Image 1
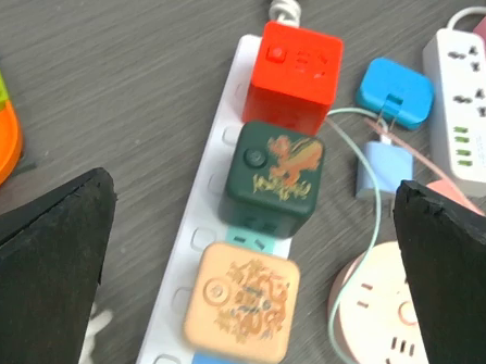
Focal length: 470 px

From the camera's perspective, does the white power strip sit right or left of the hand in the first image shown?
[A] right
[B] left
A
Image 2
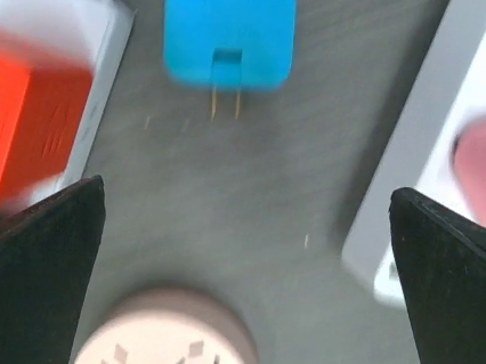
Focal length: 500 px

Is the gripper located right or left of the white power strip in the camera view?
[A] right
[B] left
A
